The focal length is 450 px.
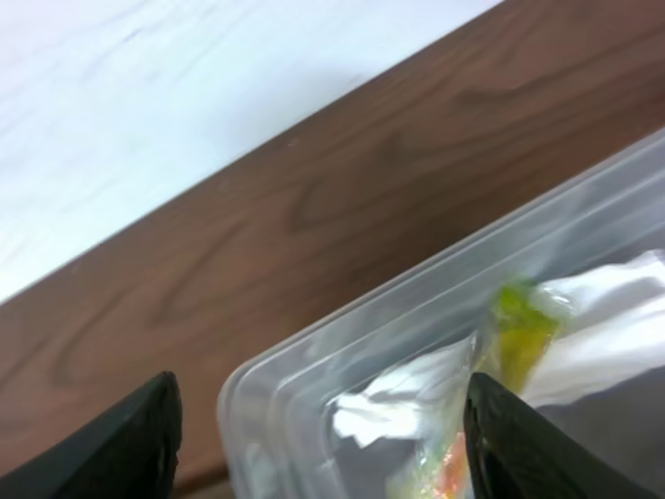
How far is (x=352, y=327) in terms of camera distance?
209 millimetres

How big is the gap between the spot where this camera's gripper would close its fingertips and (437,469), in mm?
175

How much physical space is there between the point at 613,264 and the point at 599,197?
0.210ft

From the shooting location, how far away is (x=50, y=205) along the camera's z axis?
366mm

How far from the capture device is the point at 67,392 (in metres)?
0.360

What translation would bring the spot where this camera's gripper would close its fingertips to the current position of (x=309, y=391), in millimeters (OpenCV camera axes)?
(-9, 42, 149)

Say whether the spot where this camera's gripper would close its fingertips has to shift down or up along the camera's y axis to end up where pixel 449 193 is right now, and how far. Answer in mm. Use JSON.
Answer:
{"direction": "up", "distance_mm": 75}

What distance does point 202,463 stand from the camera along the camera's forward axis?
30.0cm

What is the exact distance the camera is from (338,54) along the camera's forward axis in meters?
0.362

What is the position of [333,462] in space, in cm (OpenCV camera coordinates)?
(0.0, 12.8, 26.9)

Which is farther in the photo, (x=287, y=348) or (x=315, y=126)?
(x=315, y=126)

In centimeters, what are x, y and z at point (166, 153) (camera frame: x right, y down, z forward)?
(-13.9, -8.1, 37.1)

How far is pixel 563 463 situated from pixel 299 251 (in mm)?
292

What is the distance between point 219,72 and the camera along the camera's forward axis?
333 mm

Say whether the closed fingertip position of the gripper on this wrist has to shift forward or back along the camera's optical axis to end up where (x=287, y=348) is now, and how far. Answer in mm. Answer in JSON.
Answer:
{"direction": "forward", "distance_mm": 113}

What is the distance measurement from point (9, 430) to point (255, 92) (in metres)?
0.347

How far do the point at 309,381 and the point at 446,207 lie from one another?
0.164 m

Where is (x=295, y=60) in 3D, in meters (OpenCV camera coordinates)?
(-0.029, -0.148, 0.350)

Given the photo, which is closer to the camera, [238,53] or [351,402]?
[351,402]

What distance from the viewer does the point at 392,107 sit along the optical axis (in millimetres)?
377

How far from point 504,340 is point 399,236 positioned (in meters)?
0.108

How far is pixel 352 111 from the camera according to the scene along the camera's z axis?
38.9cm

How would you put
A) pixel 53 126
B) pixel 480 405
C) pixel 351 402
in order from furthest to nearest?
1. pixel 53 126
2. pixel 351 402
3. pixel 480 405

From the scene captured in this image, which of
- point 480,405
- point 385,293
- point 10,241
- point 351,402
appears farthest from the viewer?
point 10,241

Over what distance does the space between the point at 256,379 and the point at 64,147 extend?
9.72 inches

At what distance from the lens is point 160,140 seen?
14.12 inches

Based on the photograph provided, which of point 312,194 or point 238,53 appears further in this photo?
point 312,194
